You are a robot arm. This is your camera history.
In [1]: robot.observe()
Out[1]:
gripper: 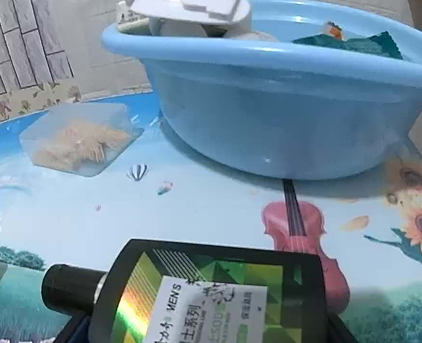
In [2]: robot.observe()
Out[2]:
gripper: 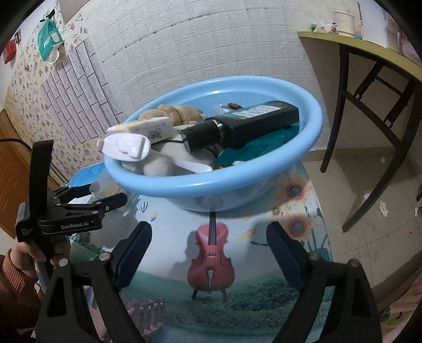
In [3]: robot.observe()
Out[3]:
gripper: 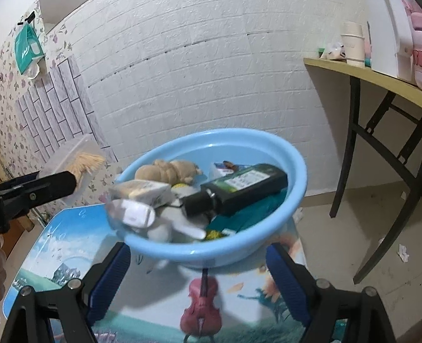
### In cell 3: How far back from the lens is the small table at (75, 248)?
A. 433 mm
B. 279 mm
B. 279 mm

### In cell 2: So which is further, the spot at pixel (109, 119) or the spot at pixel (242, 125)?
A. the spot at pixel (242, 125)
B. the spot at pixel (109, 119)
B. the spot at pixel (109, 119)

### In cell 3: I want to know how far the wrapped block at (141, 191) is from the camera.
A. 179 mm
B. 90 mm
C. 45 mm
A. 179 mm

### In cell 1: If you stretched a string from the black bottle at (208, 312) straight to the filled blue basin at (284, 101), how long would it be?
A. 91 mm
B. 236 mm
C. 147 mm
A. 91 mm

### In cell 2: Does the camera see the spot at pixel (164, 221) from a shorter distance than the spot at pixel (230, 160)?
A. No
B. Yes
A. No

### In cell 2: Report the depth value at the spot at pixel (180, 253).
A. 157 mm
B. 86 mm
A. 157 mm

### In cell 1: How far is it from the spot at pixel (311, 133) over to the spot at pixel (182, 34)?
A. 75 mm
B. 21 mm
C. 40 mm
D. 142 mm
A. 75 mm

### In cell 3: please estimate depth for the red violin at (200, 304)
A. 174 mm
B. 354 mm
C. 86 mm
A. 174 mm

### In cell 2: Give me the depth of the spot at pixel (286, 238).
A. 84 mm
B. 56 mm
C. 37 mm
A. 84 mm

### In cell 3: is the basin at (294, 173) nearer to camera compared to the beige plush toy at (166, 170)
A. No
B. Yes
B. Yes

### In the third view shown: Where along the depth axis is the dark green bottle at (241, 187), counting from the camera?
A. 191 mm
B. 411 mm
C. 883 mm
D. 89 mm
A. 191 mm

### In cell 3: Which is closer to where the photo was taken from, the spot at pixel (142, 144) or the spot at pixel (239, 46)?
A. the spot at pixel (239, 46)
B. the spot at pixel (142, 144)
A. the spot at pixel (239, 46)

